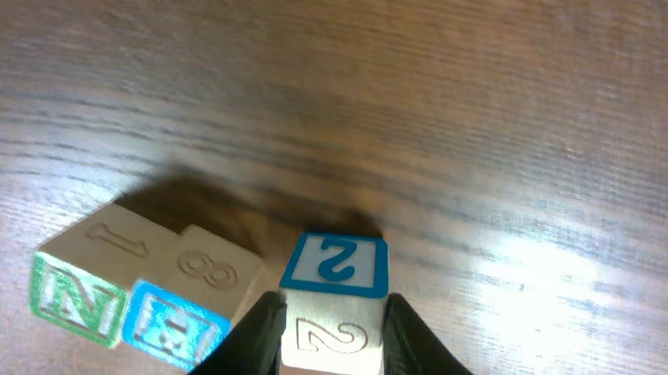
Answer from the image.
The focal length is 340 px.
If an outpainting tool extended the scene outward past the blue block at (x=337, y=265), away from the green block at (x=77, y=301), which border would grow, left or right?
right

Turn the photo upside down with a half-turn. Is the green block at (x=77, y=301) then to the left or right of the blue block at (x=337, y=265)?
right

